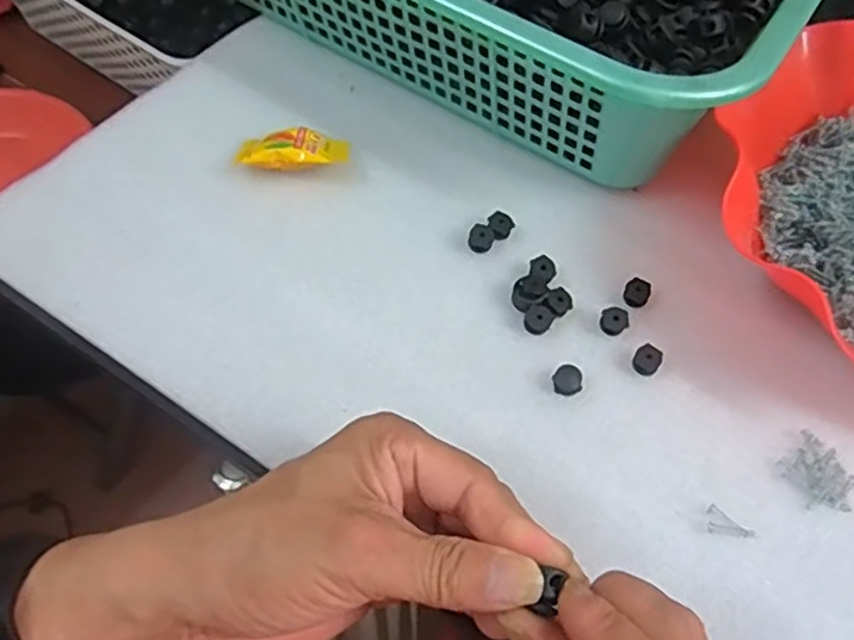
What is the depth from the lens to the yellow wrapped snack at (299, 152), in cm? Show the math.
Edge pixels: (235, 161), (349, 145)
Actual span parallel to the image plane: about 6.3 cm
Apparent span = sqrt((349 - 235)^2 + (161 - 145)^2) = 115 px
Focal length: about 720 px
Distance from the camera = focal length * actual span / apparent span = 720 * 6.3 / 115 = 39.4 cm
